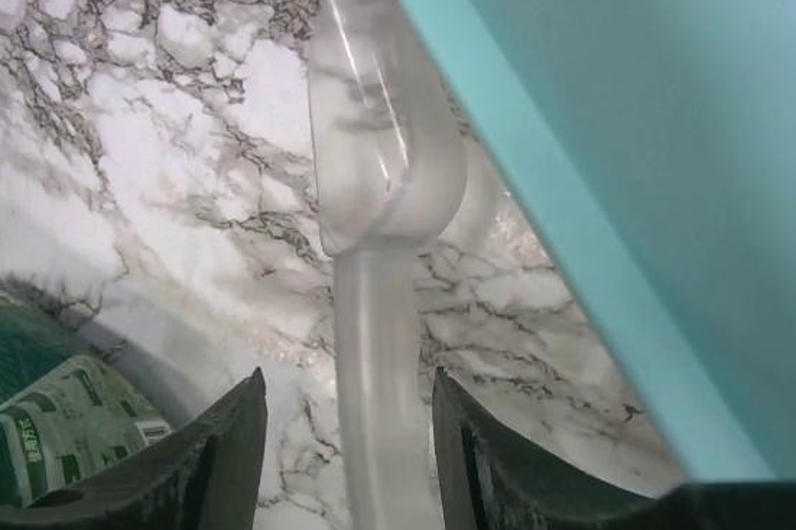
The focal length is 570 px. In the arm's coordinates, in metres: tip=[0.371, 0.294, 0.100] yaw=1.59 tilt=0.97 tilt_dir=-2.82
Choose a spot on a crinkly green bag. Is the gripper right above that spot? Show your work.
Crinkly green bag: at (16, 415)
Going straight down, the gripper lands at: (438, 373)
Gap right in the picture ≈ -0.122 m
Gap up in the picture ≈ -0.012 m
Picture right, in the arm's axes = (cos(yaw), sin(yaw)) = (cos(1.59), sin(1.59)) = (-0.019, 1.000)
Picture up, in the arm's axes = (-sin(yaw), cos(yaw)) = (-1.000, -0.019)
Move = gap right × picture right + gap up × picture up = -0.122 × (-0.019, 1.000) + (-0.012) × (-1.000, -0.019) = (0.014, -0.122) m
New position = tip + move = (0.371, 0.294) + (0.014, -0.122) = (0.385, 0.172) m
Distance to move = √(0.014² + (-0.122)²) = 0.123 m
Lined up (within 0.02 m)? 0.123 ≥ 0.02, so no
